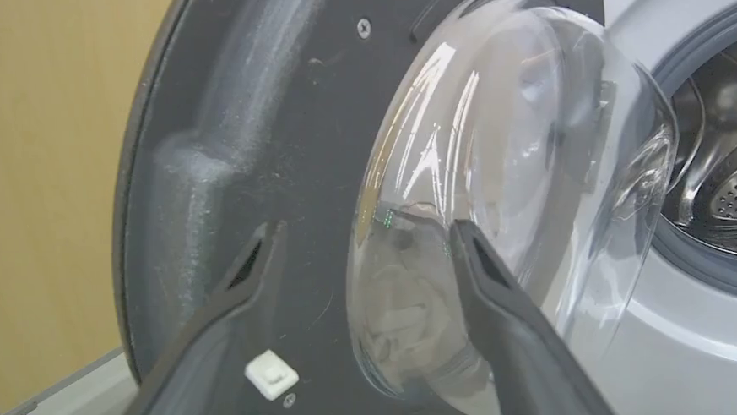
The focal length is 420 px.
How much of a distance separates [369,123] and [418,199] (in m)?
0.04

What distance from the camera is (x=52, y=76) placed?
22.66 inches

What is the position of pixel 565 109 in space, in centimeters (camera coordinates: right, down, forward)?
(11.8, -5.9, 24.5)

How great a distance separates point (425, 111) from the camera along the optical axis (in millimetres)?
201

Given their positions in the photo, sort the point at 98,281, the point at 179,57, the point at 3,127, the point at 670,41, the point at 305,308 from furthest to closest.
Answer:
the point at 98,281 > the point at 3,127 > the point at 670,41 > the point at 305,308 > the point at 179,57

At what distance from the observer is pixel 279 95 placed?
156 mm

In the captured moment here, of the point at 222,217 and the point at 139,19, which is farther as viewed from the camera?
the point at 139,19

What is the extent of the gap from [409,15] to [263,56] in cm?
7.9

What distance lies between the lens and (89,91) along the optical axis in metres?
0.62

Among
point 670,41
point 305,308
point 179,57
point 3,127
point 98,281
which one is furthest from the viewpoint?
point 98,281

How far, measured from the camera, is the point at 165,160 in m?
0.15

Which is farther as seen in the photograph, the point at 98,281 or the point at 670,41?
the point at 98,281

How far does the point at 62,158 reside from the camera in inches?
24.15

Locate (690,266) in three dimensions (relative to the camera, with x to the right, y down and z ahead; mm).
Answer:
(385, 71, 479)

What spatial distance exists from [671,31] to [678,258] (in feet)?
0.85

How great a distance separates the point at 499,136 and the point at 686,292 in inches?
17.51

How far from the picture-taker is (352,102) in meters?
0.18

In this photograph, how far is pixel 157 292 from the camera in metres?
0.16

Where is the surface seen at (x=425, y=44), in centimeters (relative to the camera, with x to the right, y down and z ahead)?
(2.8, -8.1, 20.4)

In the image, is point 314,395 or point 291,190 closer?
point 291,190

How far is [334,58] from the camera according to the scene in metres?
0.17

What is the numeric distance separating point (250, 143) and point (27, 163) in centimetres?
61.0

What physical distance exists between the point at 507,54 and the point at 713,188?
2.548 ft
